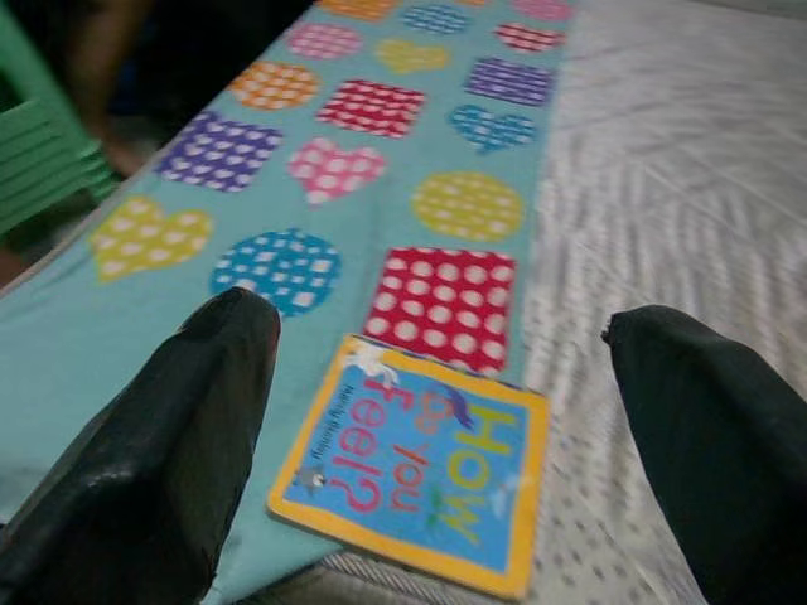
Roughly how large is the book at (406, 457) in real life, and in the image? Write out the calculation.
True size ~ 18.6 cm
Endpoints: (304, 424), (537, 501)
Size in pixels = sqrt((537 - 304)**2 + (501 - 424)**2) = 245 px
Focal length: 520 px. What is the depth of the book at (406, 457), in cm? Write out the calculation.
Depth = focal length * true size / size in pixels = 520 * 18.6 / 245 = 39.5 cm
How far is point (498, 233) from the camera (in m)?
0.585
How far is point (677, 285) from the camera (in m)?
0.555
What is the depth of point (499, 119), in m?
0.756
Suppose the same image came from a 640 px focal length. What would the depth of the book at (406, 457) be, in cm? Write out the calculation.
Depth = focal length * true size / size in pixels = 640 * 18.6 / 245 = 48.6 cm
